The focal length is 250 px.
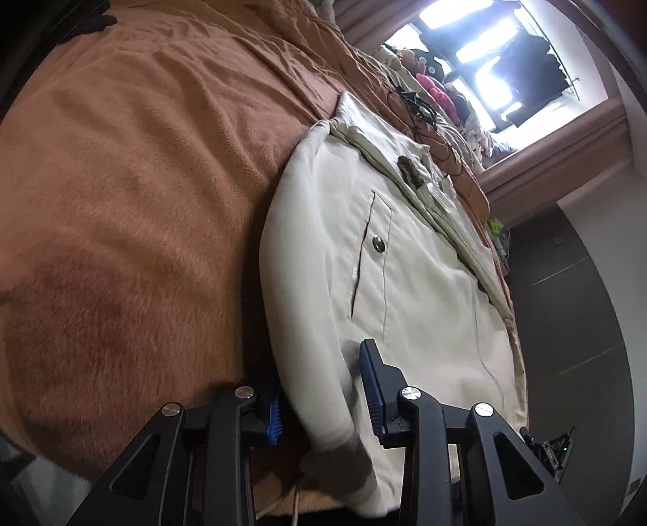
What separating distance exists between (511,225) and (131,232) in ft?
7.896

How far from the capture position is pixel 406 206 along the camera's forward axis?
0.316 m

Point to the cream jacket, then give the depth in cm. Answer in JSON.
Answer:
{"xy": [425, 291], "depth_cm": 22.6}

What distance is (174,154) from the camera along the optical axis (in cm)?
10.8

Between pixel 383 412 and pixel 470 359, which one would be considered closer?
pixel 383 412

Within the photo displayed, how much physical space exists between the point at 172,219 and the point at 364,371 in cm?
10.9

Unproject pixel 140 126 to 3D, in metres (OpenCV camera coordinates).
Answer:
(-0.110, -0.093, 0.096)

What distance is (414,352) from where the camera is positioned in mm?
167

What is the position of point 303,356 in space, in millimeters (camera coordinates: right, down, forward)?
(-8, 27, 89)

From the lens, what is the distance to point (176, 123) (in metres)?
0.114

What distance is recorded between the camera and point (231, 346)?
0.316 ft

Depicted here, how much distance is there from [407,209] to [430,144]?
58.3 centimetres

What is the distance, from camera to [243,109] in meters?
0.166

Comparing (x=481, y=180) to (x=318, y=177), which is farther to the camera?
(x=481, y=180)

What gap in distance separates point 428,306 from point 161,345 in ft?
0.706

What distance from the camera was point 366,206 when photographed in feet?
0.719

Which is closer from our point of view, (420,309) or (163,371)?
(163,371)

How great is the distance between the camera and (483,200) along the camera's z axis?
85.6 cm
